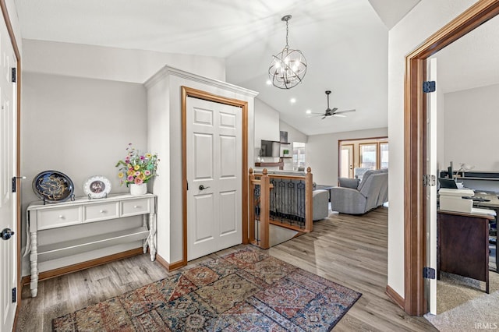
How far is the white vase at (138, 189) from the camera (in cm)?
279.5
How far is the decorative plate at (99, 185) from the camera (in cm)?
259.2
